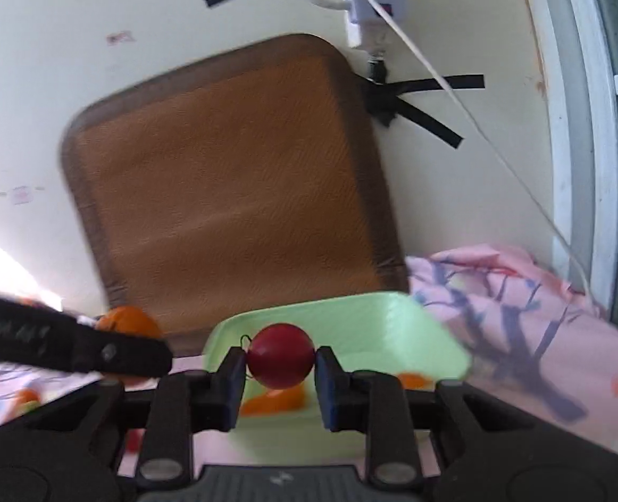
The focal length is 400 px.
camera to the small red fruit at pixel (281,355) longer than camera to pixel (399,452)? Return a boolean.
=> true
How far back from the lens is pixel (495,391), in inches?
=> 10.5 in
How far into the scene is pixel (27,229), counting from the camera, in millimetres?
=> 474 mm
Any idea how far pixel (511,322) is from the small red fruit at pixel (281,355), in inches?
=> 11.8 in
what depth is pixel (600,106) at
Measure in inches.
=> 14.1 in
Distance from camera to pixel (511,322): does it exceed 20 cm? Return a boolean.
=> true
